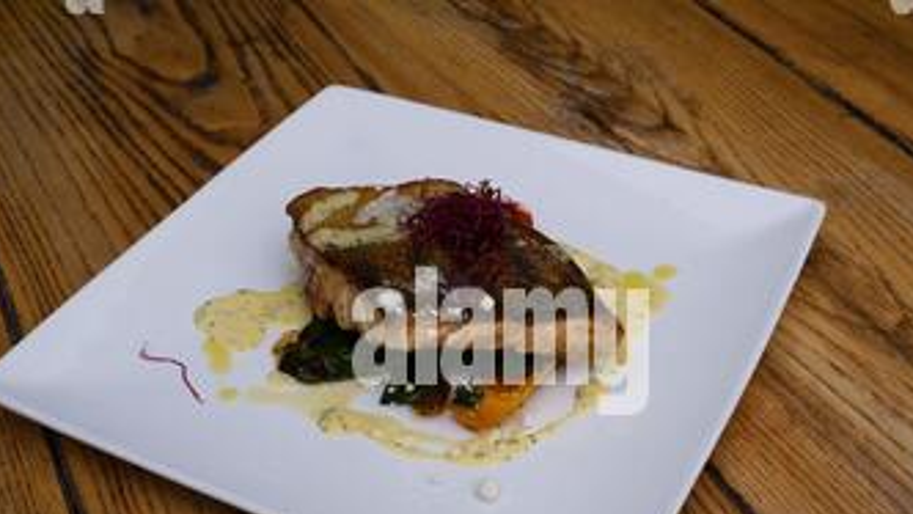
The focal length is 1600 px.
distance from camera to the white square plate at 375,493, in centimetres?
53.2 centimetres

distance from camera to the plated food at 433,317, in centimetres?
57.1 centimetres

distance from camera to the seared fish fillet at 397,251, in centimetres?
59.8 centimetres

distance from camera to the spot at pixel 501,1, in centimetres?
78.3 centimetres

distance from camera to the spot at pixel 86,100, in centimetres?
72.9 centimetres

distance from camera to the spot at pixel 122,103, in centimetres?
72.8 centimetres

